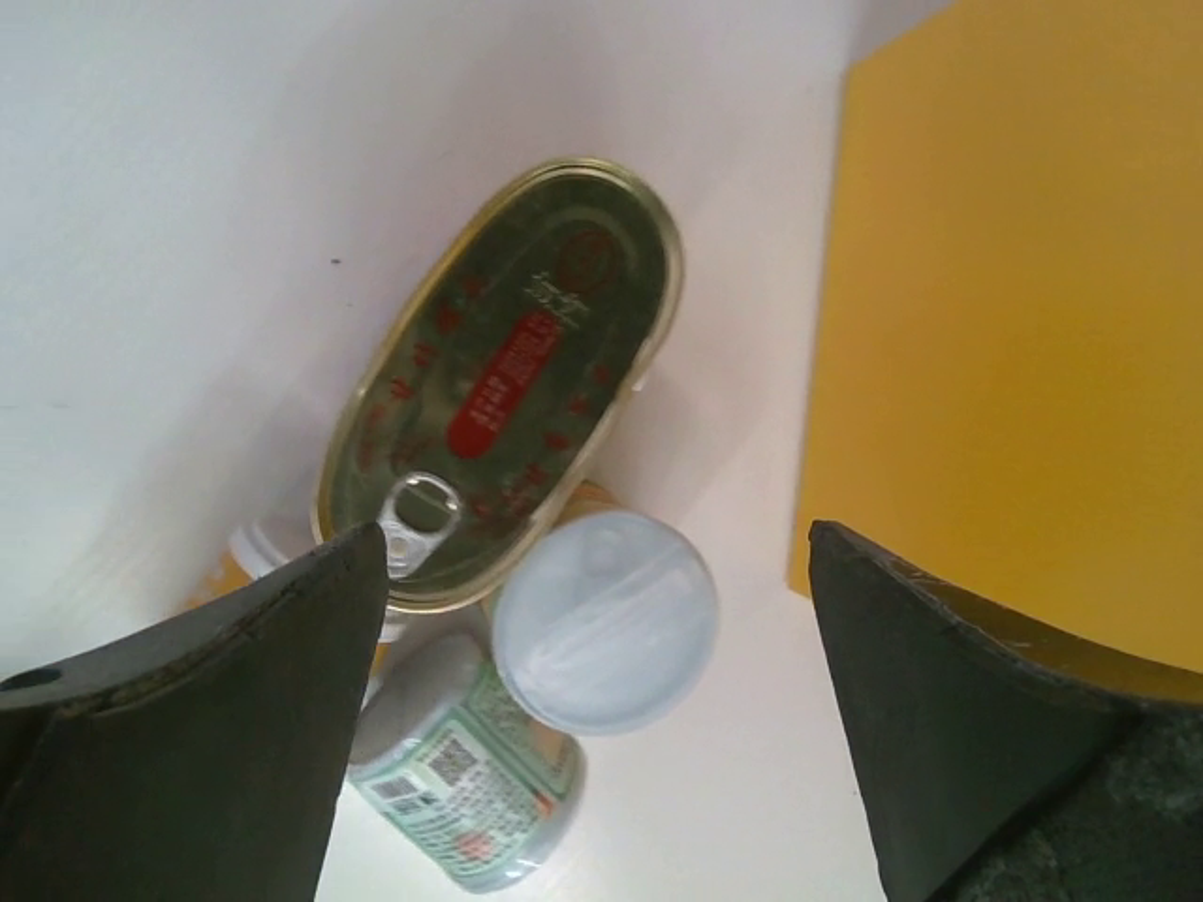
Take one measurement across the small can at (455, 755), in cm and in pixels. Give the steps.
True size ≈ 9.1 cm
Edges: (384, 684), (550, 850)
Apparent size = √((550 − 384)² + (850 − 684)²) = 235 px
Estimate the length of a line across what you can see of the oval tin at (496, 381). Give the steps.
True size ≈ 7.1 cm
Edges: (395, 322), (600, 443)
Apparent size = √((600 − 395)² + (443 − 322)²) = 238 px
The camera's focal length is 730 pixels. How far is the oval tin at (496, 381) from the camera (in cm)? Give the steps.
Depth = focal length × true size ÷ apparent size = 730 × 7.1 ÷ 238 = 21.8 cm
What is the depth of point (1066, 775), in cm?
6.7
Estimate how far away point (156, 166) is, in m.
0.258
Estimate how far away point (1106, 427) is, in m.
0.201
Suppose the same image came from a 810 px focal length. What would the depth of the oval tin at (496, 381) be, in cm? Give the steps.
Depth = focal length × true size ÷ apparent size = 810 × 7.1 ÷ 238 = 24.2 cm
